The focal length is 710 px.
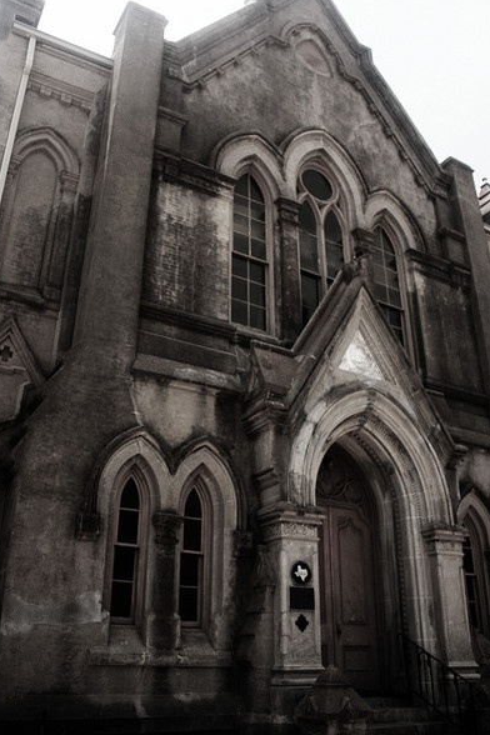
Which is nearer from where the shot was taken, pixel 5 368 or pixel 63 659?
pixel 63 659

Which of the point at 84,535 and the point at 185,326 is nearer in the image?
the point at 84,535

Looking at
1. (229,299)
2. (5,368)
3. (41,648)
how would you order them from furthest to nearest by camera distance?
(229,299) → (5,368) → (41,648)

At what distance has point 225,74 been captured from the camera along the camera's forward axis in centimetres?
1394

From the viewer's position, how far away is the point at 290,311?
41.8 ft

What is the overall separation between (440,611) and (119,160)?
8.57 m

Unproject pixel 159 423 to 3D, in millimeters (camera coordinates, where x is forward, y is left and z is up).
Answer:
(10055, 1210, -786)

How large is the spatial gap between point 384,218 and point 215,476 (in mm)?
7801

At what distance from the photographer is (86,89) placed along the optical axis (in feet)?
40.3

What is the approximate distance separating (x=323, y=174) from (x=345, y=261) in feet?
7.05

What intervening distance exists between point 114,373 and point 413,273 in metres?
7.76

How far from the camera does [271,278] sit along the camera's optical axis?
12922 millimetres

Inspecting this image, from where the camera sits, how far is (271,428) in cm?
1019

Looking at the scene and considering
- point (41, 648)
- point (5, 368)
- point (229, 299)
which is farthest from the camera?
point (229, 299)

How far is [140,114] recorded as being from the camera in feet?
39.1

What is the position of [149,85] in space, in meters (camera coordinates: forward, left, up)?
(12.26, 1.66, 4.90)

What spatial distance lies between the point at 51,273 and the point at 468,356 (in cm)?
888

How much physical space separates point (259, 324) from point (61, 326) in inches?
143

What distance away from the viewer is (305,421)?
10.5 m

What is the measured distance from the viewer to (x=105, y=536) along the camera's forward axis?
902cm

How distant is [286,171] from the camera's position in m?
13.8

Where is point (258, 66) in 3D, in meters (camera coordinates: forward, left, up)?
(14.57, -0.27, 6.21)
